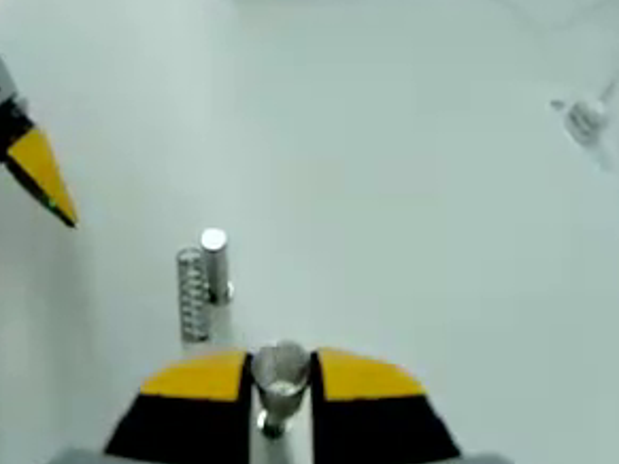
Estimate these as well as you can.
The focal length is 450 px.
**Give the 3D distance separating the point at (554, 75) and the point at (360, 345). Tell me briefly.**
About 38.8 cm.

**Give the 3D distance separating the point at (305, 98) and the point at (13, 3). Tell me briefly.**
About 38.4 cm.

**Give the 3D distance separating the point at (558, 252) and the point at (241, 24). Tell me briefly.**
About 35.3 cm.

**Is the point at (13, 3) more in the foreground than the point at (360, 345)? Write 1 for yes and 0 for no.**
0

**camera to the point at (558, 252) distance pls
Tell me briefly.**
Around 29.1 cm.

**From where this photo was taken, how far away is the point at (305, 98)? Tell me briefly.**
I'd say 35.0 cm.

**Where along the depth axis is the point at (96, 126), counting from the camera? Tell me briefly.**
I'd say 30.5 cm.

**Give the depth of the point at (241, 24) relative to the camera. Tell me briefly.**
Roughly 40.5 cm.

